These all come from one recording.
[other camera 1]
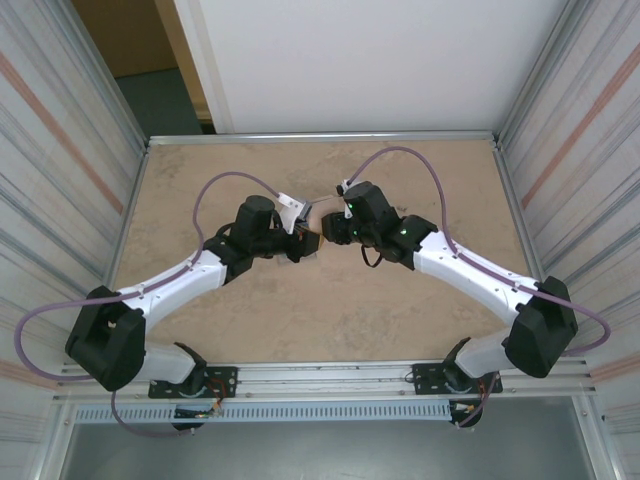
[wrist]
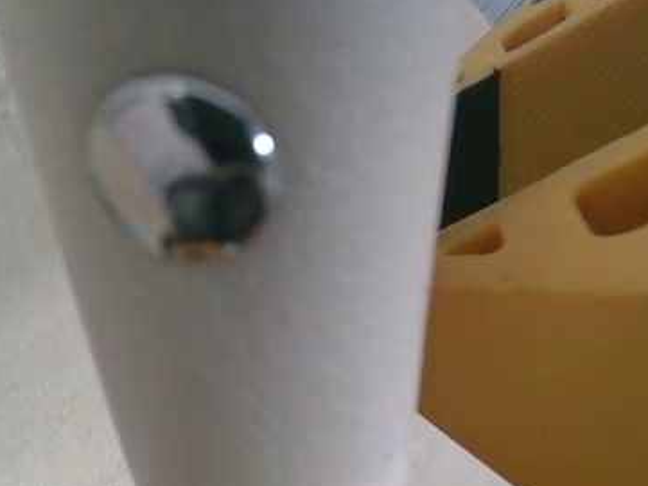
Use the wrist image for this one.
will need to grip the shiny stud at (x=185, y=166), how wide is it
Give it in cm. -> 1.1
